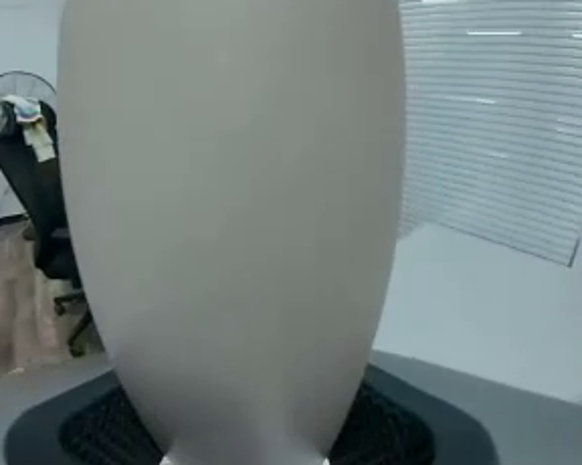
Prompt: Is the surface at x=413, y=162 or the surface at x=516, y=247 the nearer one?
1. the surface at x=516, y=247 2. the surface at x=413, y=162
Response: 1

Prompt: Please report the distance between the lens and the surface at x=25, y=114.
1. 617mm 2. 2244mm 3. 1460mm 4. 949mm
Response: 4

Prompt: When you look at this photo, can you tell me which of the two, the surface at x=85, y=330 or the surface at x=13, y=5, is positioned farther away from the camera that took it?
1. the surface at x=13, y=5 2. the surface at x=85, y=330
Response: 1

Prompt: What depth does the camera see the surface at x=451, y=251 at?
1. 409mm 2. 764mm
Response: 2

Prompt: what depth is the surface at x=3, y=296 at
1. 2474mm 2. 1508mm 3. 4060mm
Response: 2

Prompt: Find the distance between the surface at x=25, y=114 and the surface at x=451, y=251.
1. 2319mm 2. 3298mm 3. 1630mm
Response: 3

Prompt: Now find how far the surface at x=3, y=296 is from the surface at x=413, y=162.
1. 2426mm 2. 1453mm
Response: 1

